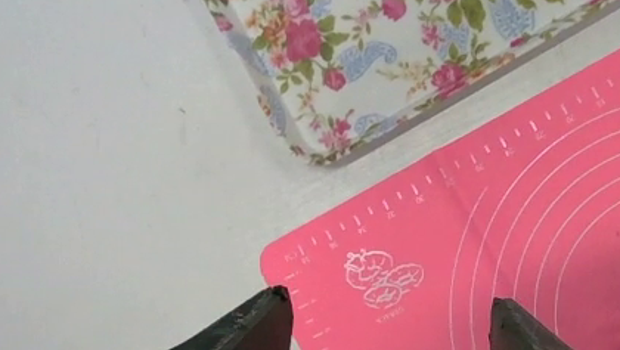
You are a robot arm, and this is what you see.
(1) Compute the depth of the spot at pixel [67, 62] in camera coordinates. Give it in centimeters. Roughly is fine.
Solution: 44 cm
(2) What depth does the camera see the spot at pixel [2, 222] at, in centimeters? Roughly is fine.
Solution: 45 cm
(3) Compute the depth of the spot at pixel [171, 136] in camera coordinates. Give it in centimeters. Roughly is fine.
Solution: 42 cm
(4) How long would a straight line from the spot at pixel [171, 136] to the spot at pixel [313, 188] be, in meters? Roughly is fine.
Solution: 0.10 m
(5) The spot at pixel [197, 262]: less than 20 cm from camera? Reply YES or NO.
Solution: NO
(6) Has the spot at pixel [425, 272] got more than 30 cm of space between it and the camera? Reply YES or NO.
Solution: YES
